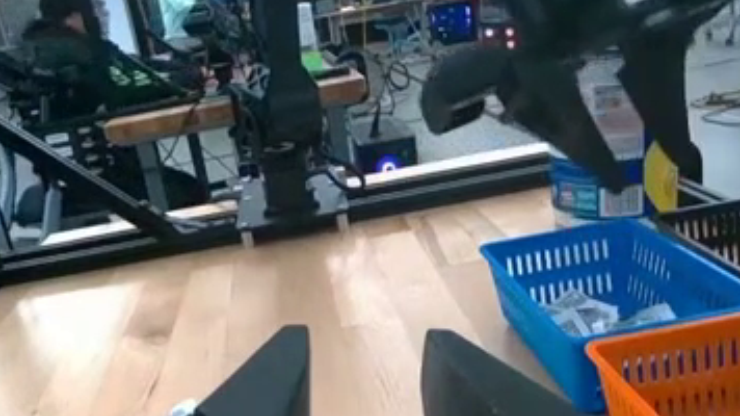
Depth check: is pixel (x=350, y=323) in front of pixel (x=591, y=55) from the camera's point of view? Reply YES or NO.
NO
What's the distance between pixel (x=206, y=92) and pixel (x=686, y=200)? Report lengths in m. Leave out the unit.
1.295
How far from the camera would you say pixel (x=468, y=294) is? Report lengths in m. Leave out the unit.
0.567
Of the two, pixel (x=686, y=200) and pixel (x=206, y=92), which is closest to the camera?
pixel (x=686, y=200)
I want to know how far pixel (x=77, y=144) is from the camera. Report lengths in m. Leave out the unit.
1.616
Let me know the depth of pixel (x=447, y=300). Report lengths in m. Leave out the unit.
0.559
